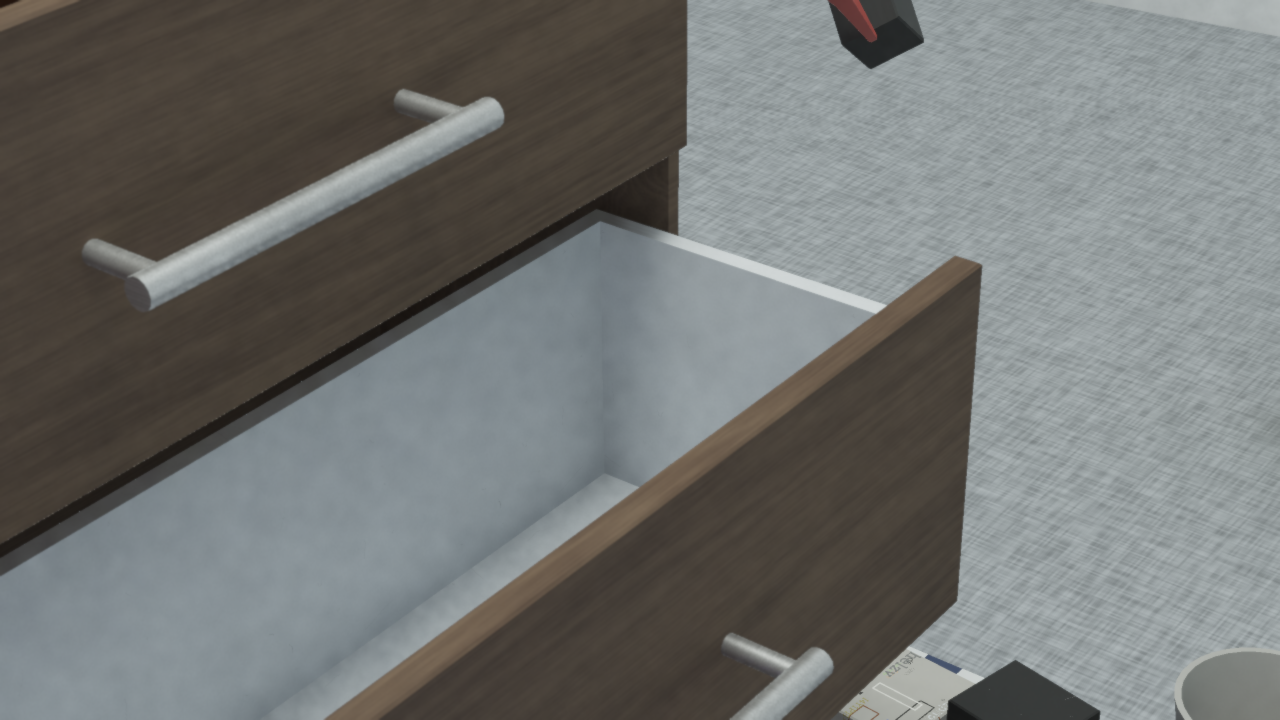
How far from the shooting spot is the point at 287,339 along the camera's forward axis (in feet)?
2.50

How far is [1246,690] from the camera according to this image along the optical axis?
105.7cm

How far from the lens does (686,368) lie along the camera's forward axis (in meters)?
0.96

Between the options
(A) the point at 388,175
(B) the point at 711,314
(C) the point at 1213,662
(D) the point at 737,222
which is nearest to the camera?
(A) the point at 388,175

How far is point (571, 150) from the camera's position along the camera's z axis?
85.8 centimetres

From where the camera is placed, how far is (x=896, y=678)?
1.12 meters

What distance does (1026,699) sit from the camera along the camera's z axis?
1040mm

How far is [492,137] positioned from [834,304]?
15.8 cm

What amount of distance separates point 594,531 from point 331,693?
0.709 ft

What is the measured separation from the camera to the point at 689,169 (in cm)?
365.1

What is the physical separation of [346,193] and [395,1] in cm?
8.0

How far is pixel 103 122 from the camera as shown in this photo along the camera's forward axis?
26.27 inches

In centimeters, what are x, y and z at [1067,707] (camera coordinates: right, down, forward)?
(18.9, 15.4, 103.5)

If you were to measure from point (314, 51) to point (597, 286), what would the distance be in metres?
0.26

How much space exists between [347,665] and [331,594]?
0.108 feet

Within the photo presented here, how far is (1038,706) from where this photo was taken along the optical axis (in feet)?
3.40

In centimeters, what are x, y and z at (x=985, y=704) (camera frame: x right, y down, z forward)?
(15.3, 15.3, 103.7)

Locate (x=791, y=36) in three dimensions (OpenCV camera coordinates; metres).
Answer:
(0.267, -0.569, 4.120)

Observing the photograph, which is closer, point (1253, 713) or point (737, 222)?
point (1253, 713)

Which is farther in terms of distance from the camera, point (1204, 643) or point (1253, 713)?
point (1204, 643)

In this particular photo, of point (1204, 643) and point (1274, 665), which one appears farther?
point (1204, 643)

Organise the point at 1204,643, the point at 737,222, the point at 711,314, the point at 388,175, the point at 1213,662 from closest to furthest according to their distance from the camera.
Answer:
the point at 388,175
the point at 711,314
the point at 1213,662
the point at 1204,643
the point at 737,222
